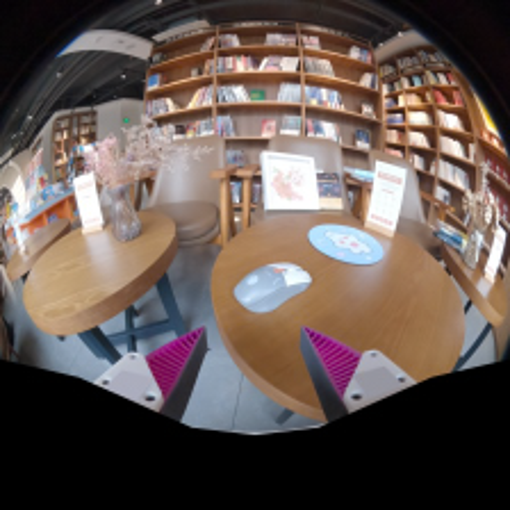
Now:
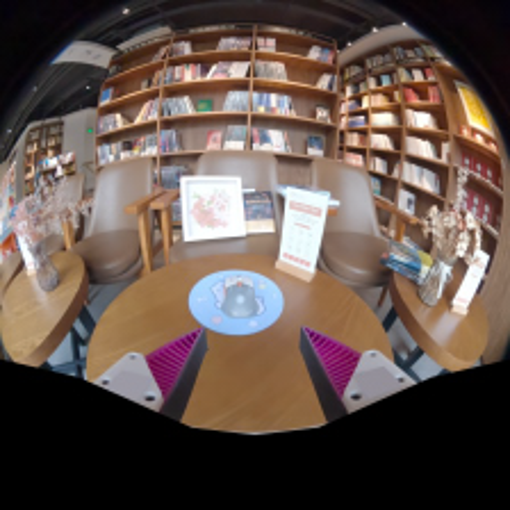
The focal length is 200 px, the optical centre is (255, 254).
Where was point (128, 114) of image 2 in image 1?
[178, 100]
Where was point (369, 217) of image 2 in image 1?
[416, 205]
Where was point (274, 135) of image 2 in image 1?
[326, 126]
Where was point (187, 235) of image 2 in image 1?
[269, 204]
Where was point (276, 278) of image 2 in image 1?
[369, 233]
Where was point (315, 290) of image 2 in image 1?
[397, 243]
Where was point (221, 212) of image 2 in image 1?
[298, 187]
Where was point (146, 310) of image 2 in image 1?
[272, 247]
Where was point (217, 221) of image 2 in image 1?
[294, 195]
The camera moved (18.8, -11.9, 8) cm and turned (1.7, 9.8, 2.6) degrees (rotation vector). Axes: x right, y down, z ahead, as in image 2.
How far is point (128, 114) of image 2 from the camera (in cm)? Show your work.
Same point in image 1: (178, 100)
Lens distortion: too large to triangulate
Depth by eye ≈ 144.0 cm
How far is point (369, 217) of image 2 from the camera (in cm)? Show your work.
Same point in image 1: (416, 205)
Lens distortion: too large to triangulate
Depth by eye ≈ 109.7 cm
